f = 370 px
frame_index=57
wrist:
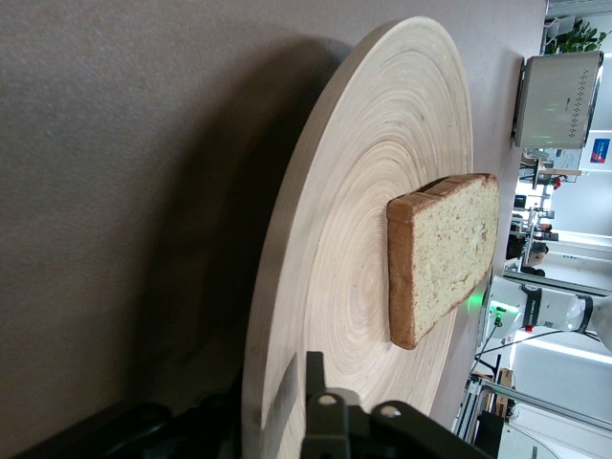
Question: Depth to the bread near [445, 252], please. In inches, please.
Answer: 10.9

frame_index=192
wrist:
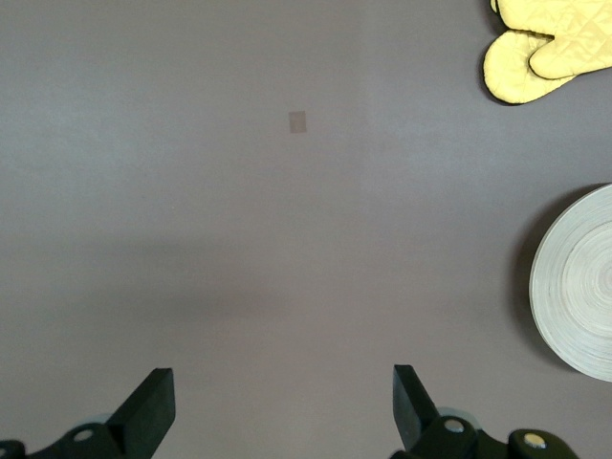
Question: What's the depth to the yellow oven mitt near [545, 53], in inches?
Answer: 19.7

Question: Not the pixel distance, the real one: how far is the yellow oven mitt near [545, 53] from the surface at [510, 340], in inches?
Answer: 16.5

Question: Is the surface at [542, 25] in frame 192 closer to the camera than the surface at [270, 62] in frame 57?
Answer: no

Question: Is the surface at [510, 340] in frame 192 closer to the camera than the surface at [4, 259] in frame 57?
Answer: no

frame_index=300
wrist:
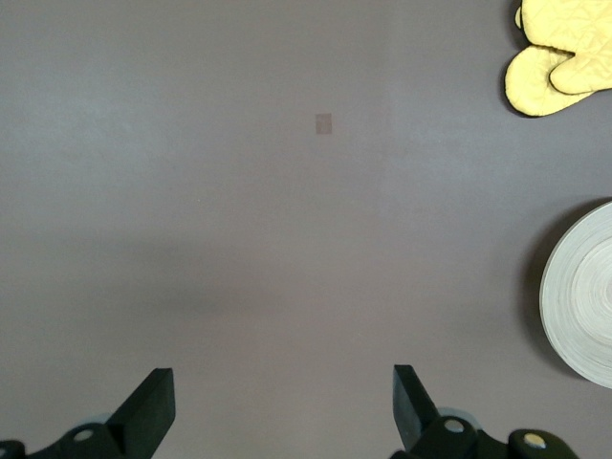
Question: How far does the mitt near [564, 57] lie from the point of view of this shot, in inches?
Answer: 20.9

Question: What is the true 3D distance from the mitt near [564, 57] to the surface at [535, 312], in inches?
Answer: 15.0

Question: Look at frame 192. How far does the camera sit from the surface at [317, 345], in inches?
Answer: 22.5

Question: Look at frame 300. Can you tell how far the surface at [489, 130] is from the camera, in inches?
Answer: 21.7

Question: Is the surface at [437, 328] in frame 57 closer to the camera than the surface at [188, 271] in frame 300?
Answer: yes

